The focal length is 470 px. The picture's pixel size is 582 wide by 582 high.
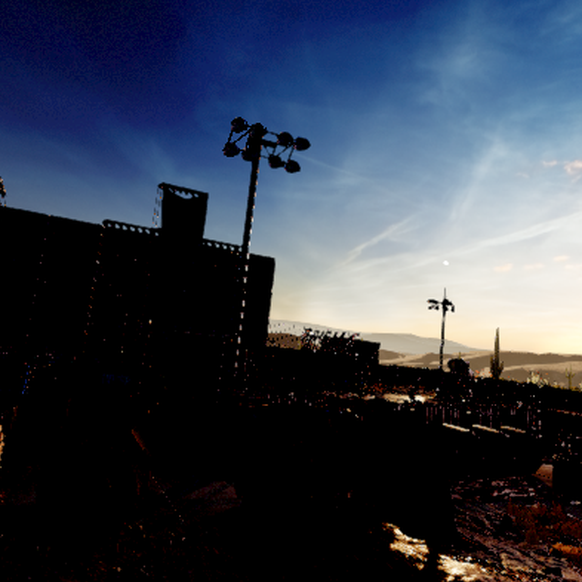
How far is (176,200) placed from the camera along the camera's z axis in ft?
126

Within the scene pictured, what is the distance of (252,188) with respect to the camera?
52.4 feet

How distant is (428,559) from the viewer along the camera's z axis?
10.7 metres

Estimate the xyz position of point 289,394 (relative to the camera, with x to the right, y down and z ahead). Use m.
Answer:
(-0.43, 7.88, 38.05)

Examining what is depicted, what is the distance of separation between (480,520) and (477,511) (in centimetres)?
106

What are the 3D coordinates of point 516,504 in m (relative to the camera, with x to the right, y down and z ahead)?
(7.11, 6.75, 16.39)

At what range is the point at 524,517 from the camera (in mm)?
14912

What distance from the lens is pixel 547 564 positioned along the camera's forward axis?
38.7ft

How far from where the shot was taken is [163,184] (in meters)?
38.3

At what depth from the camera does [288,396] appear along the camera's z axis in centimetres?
3792

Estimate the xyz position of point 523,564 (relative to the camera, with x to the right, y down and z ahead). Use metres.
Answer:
(5.12, 6.07, 11.52)

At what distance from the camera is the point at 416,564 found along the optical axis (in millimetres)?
10365

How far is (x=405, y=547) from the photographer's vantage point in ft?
37.3
